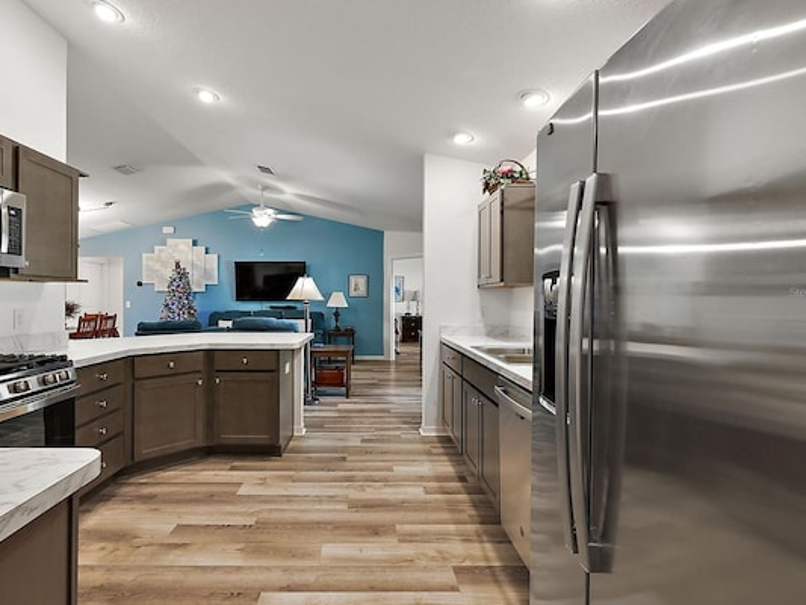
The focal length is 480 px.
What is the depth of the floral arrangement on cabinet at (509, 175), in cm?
360.2
